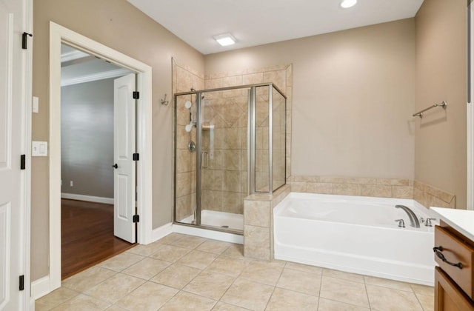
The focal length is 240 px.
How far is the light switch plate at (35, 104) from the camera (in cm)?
174.4
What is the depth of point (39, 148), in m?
1.774
